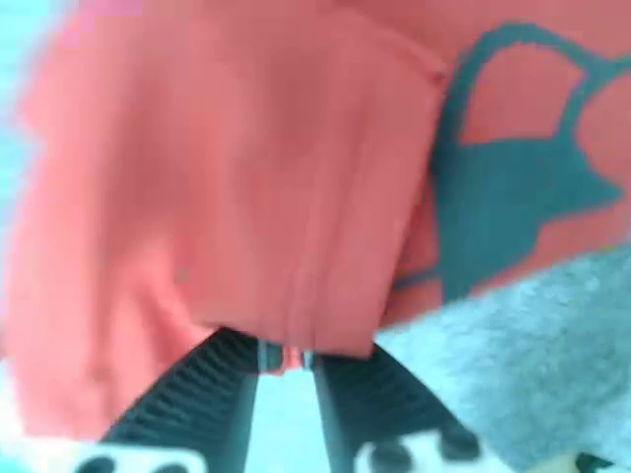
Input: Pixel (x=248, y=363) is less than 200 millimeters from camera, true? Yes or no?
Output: Yes.
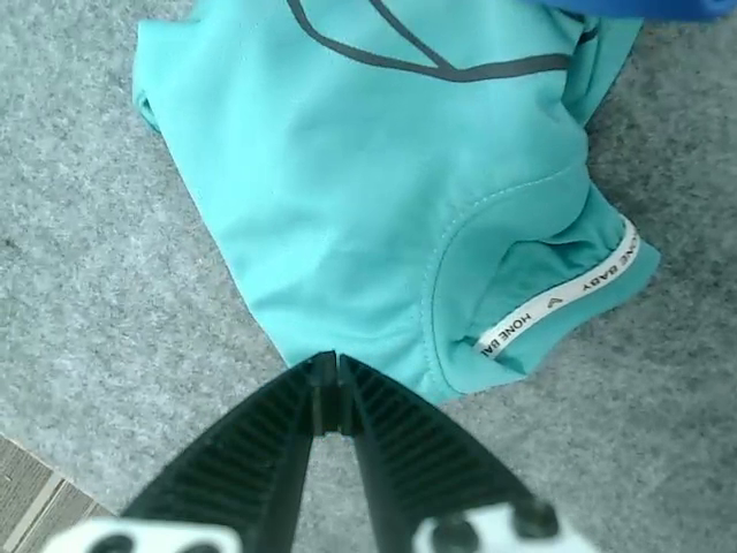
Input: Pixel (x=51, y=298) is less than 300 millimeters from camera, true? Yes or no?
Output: Yes.
